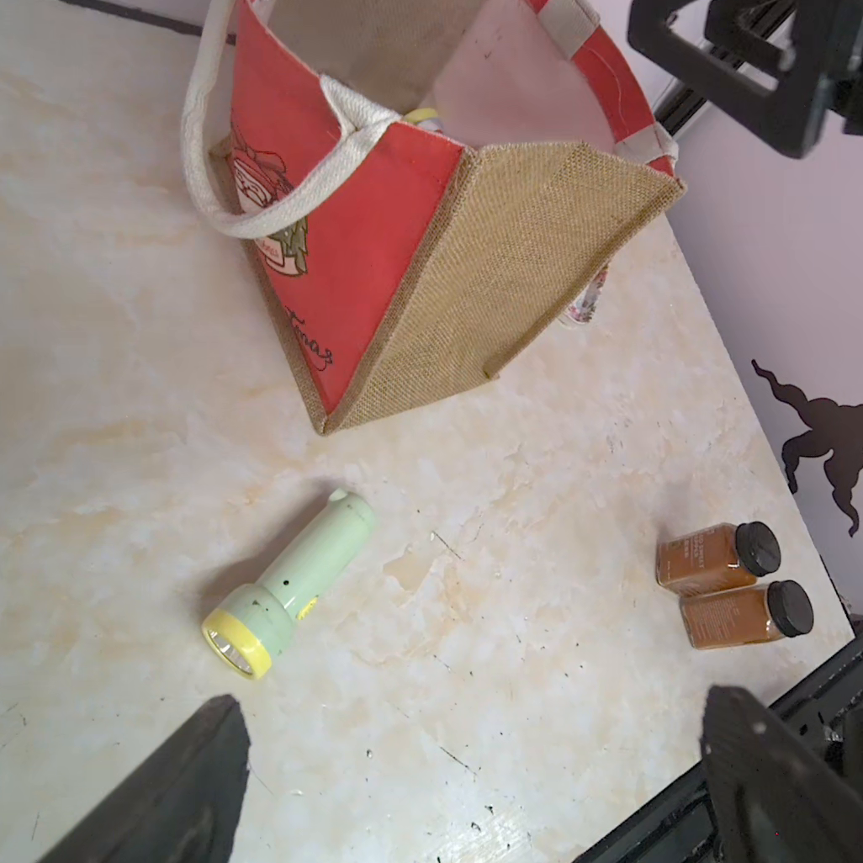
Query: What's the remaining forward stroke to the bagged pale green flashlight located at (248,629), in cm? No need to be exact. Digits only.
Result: 17
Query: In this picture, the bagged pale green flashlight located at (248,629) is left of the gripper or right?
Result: left
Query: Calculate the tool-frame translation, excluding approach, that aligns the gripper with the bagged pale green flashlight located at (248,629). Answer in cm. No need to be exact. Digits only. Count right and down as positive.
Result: (-12, 15)
